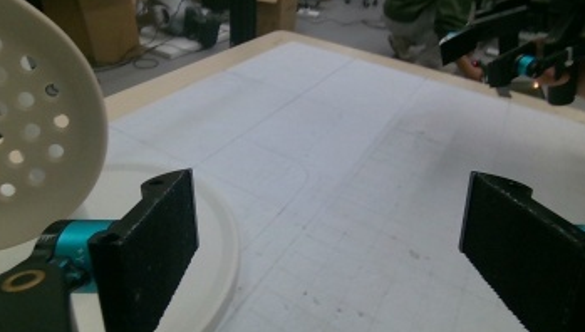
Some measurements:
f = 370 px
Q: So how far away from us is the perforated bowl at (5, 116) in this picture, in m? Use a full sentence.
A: Relative to the camera, the perforated bowl at (5, 116) sits at a depth of 0.179 meters.
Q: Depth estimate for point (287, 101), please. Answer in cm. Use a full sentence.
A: In camera coordinates, point (287, 101) has a depth of 47.9 centimeters.
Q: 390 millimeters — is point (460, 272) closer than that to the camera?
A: Yep.
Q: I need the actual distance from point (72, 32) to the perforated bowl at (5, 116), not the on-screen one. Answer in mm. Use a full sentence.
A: The direct distance between point (72, 32) and the perforated bowl at (5, 116) works out to 2160 millimeters.
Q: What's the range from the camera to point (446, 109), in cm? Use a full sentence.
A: From where the picture was taken, point (446, 109) is about 50.0 centimeters away.
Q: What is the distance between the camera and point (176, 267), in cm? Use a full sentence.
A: Point (176, 267) is at a depth of 9.0 centimeters.
